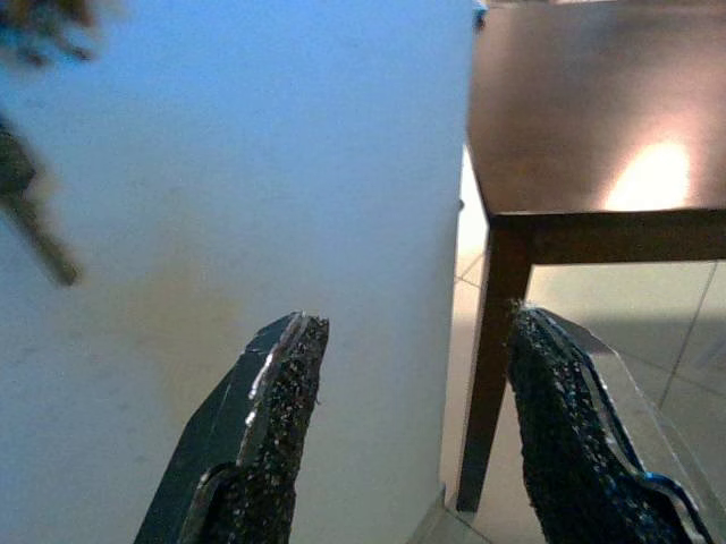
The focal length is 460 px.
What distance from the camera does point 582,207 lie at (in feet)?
1.165

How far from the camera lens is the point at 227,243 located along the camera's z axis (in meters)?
0.211

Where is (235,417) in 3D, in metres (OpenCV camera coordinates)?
(-0.021, 0.024, 0.073)

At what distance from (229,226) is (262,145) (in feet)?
0.130

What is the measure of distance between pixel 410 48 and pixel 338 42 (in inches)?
2.47

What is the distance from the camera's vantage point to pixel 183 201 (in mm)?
183

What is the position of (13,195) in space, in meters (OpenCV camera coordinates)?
(-0.101, -0.022, 0.130)

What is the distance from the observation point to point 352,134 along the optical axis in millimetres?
257

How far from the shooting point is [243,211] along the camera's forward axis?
21.2 centimetres

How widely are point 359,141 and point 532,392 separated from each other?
0.201 metres

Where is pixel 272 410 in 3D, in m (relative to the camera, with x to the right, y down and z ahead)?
(-0.016, 0.024, 0.078)

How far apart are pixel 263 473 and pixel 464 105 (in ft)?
1.077

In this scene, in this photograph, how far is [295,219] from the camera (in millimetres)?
245

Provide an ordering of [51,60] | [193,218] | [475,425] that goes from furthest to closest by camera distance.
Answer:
[475,425]
[193,218]
[51,60]

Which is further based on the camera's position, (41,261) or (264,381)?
(41,261)

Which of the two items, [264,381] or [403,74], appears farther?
[403,74]

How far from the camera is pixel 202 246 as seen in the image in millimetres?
200

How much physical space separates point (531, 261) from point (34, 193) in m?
0.365

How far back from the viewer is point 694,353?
1081 mm

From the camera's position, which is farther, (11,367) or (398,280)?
(398,280)

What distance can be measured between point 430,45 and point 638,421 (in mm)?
269

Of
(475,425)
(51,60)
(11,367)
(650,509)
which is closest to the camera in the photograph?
(650,509)

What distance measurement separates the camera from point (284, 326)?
0.319 ft
